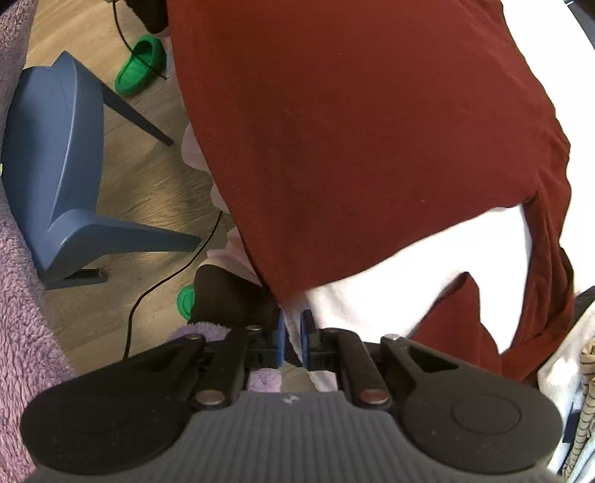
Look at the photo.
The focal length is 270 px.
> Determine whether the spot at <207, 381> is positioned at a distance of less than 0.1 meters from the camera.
yes
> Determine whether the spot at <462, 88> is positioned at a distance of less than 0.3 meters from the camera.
yes
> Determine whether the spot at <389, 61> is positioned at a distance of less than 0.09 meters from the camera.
no
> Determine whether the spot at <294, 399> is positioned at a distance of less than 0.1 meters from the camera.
yes
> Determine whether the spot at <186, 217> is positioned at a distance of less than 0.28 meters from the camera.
no
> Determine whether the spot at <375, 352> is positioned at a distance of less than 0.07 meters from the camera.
no
